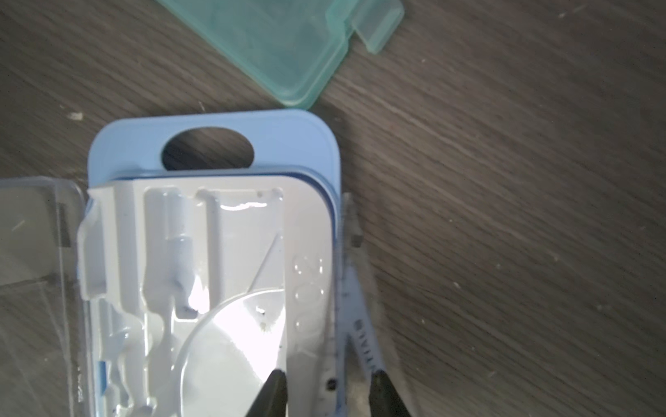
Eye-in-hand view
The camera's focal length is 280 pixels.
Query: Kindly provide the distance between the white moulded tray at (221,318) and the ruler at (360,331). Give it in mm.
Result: 56 mm
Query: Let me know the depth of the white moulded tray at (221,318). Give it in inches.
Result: 4.2 in
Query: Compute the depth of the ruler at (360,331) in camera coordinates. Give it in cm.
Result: 11.1 cm
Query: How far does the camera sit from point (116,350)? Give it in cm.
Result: 10.8 cm
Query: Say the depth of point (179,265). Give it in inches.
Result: 4.3 in
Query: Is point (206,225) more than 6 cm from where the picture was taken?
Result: yes
